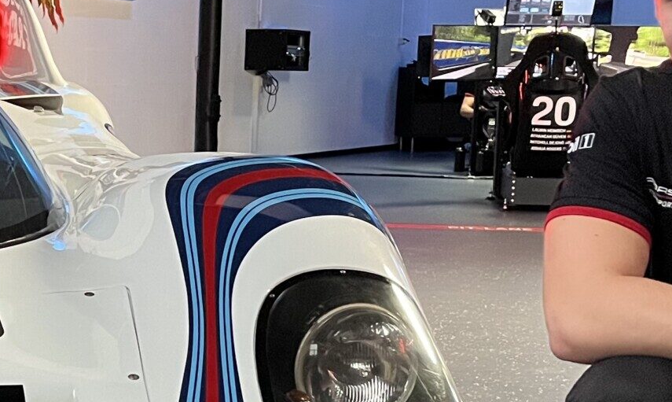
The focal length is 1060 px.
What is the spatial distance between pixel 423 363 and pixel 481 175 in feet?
23.9

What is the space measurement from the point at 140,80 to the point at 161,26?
441 mm

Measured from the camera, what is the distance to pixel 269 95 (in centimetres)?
880

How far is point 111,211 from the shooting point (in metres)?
1.47

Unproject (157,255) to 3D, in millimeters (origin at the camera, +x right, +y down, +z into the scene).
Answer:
(-213, 65, 1268)

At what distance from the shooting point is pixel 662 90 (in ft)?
4.04

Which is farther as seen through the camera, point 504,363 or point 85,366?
point 504,363

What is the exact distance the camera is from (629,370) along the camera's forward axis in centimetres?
104

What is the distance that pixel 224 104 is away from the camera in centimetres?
830

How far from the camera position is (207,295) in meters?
1.18

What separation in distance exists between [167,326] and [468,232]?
13.6 ft

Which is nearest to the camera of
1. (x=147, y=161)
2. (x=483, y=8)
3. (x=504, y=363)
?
(x=147, y=161)

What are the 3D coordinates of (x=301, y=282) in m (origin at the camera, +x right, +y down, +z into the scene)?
(-0.04, 0.09, 1.16)

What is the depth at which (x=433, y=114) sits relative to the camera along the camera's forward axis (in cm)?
1096

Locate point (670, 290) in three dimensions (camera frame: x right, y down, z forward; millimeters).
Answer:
(334, 90, 1058)

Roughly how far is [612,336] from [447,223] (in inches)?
176

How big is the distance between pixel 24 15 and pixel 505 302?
1827 millimetres

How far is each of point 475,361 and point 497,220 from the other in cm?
290

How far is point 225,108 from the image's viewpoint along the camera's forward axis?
8316 millimetres

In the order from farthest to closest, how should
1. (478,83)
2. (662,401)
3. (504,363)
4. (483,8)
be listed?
(483,8) → (478,83) → (504,363) → (662,401)

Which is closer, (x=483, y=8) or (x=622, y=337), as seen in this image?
(x=622, y=337)

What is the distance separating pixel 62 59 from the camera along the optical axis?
6.63 metres

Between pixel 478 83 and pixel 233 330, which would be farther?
pixel 478 83
